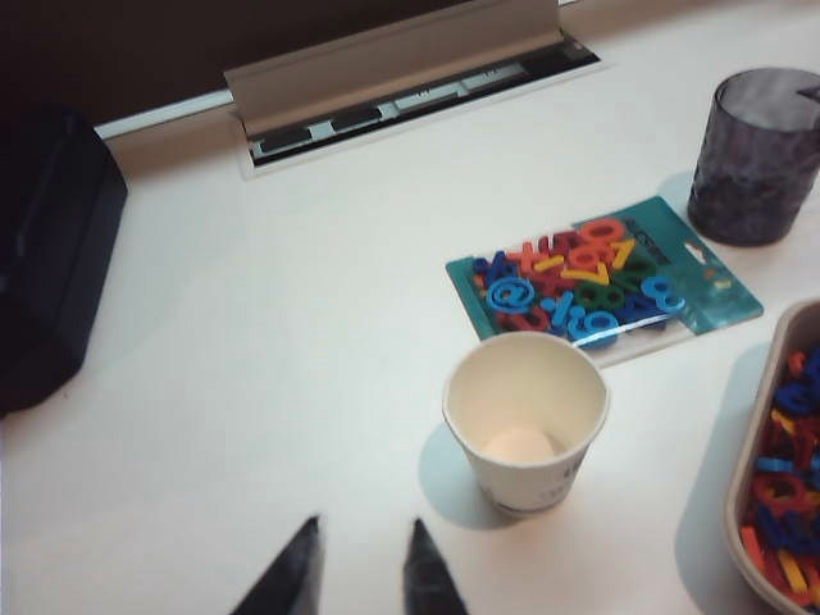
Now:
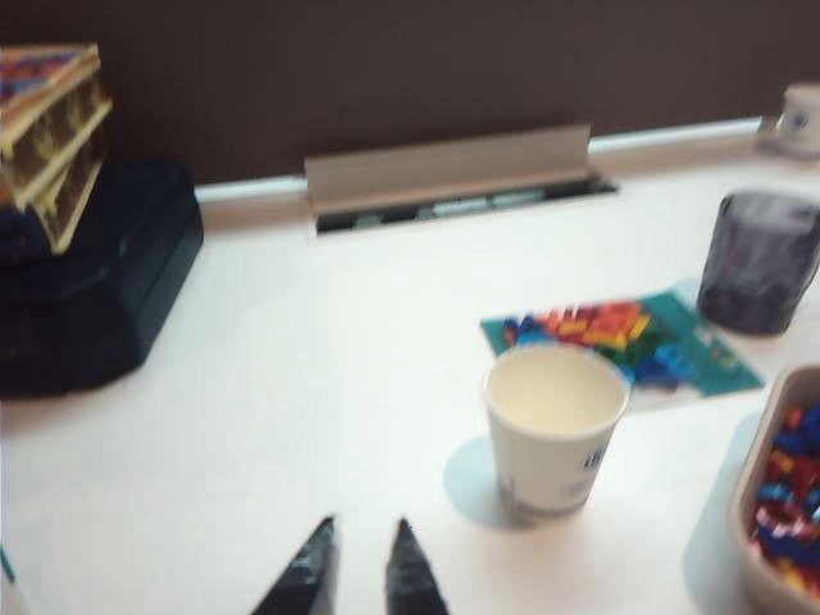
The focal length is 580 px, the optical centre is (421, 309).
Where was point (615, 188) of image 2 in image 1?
[593, 54]
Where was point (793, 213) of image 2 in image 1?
[801, 90]
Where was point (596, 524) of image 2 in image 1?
[583, 509]
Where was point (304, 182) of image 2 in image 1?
[229, 95]
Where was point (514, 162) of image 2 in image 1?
[472, 34]
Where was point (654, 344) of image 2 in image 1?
[640, 274]
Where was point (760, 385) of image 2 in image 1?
[760, 310]
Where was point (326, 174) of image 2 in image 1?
[253, 84]
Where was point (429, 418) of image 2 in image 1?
[399, 396]
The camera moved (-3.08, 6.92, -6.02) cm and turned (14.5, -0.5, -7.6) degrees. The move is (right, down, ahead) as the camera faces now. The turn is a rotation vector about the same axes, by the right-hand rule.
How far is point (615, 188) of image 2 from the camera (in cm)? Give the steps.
Same point in image 1: (593, 54)
Lens distortion: small
With the camera's turn undone = (593, 54) rotated by (-14.5, 0.5, 7.6) degrees = (607, 237)
Parallax in y = 237 - 188 = 49 px
Pixels from centre = 237 - 309 = -72 px
Depth = (focal length * move down - pixels from centre * move ahead) / parallax = (580 * 6.92 - (-72) * (-6.02)) / 49 = (4013.6 - 433.44) / 49 = 3580.16 / 49 = 73.1 cm
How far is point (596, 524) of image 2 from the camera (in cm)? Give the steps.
Same point in image 1: (583, 509)
Lens distortion: small
With the camera's turn undone = (583, 509) rotated by (-14.5, 0.5, 7.6) degrees = (569, 718)
Parallax in y = 718 - 524 = 194 px
Pixels from centre = 718 - 309 = 409 px
Depth = (focal length * move down - pixels from centre * move ahead) / parallax = (580 * 6.92 - 409 * (-6.02)) / 194 = (4013.6 - (-2462.18)) / 194 = 6475.78 / 194 = 33.4 cm
